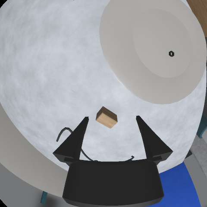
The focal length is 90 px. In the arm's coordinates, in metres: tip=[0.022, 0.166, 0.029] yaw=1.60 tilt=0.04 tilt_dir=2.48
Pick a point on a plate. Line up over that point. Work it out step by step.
Plate: pixel (149, 46)
Where the gripper would land: (112, 113)
Gap right in the picture ≈ 0.065 m
Gap up in the picture ≈ 0.129 m
Picture right, in the arm's axes = (cos(yaw), sin(yaw)) = (cos(1.60), sin(1.60)) = (-0.029, 1.000)
Picture up, in the arm's axes = (-sin(yaw), cos(yaw)) = (-1.000, -0.029)
Move = gap right · picture right + gap up · picture up = 0.065 · (-0.029, 1.000) + 0.129 · (-1.000, -0.029) = (-0.131, 0.061) m
New position = tip + move = (0.022, 0.166) + (-0.131, 0.061) = (-0.109, 0.227) m
Length of the move = √((-0.131)² + 0.061²) = 0.145 m
Lined up before the move (within 0.02 m)? 0.145 ≥ 0.02, so no
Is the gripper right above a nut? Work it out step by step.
Nut: pixel (172, 53)
Where the gripper would land: (112, 113)
Gap right in the picture ≈ 0.114 m
Gap up in the picture ≈ 0.124 m
Picture right, in the arm's axes = (cos(yaw), sin(yaw)) = (cos(1.60), sin(1.60)) = (-0.029, 1.000)
Picture up, in the arm's axes = (-sin(yaw), cos(yaw)) = (-1.000, -0.029)
Move = gap right · picture right + gap up · picture up = 0.114 · (-0.029, 1.000) + 0.124 · (-1.000, -0.029) = (-0.127, 0.110) m
New position = tip + move = (0.022, 0.166) + (-0.127, 0.110) = (-0.105, 0.276) m
Length of the move = √((-0.127)² + 0.110²) = 0.168 m
Lined up (within 0.02 m)? 0.168 ≥ 0.02, so no
